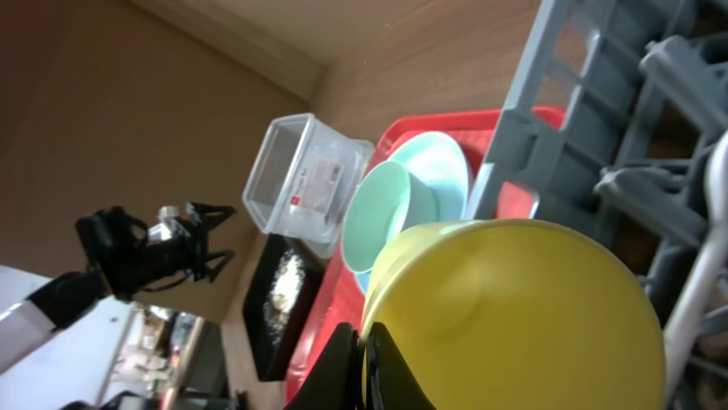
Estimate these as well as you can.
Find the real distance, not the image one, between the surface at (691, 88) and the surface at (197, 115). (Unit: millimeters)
About 1015 millimeters apart.
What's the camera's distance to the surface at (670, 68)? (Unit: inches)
Close to 5.5 inches.
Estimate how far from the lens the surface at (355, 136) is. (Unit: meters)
It's roughly 0.636 meters from the lens.
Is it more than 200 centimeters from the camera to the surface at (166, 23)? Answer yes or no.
no
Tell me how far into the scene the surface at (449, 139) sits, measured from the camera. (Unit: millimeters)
Maybe 357 millimeters.
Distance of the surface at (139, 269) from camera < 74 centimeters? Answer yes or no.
yes
